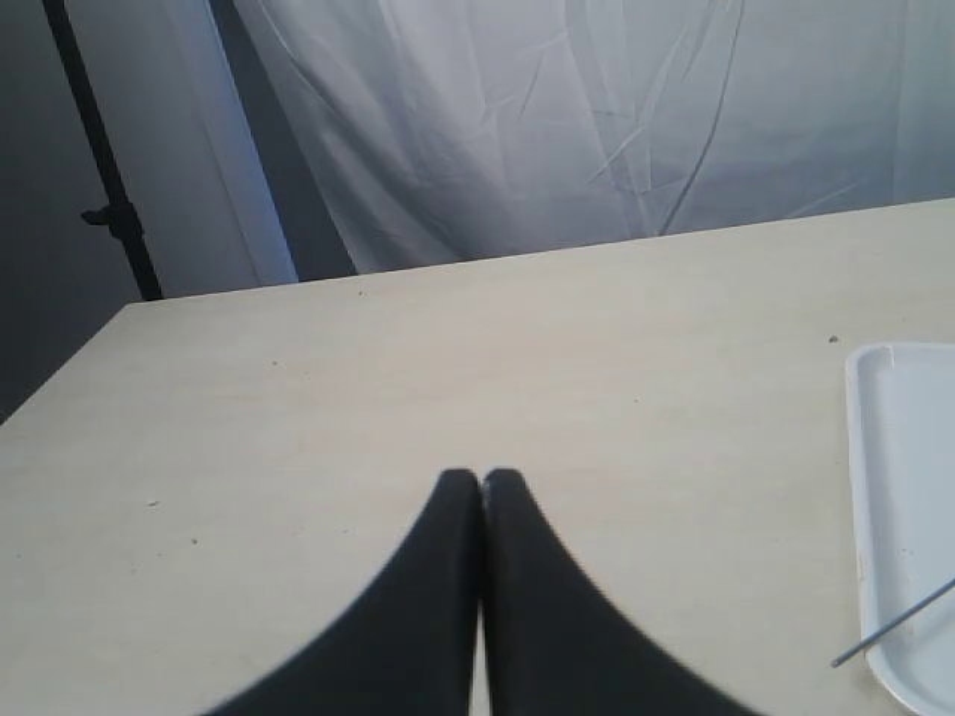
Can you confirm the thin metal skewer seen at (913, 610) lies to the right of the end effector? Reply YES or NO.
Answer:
YES
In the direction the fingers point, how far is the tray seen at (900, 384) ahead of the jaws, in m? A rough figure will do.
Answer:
Looks like 0.29 m.
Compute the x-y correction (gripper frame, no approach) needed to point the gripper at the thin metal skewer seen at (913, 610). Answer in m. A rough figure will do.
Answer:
You'd move 0.18 m to the right and 0.14 m down.
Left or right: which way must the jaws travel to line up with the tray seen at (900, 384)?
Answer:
I'd say right.
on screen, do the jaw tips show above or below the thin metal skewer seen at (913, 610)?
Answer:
In the frame, the jaw tips are above the thin metal skewer seen at (913, 610).
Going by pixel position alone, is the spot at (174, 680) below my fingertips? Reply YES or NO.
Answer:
YES.
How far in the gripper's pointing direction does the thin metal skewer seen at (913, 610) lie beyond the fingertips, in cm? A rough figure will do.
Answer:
I'd say 14 cm.
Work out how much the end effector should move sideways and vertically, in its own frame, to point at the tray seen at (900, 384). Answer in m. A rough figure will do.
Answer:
The sideways and vertical offset from the gripper's axis to the tray seen at (900, 384) is 0.25 m to the right and 0.11 m down.
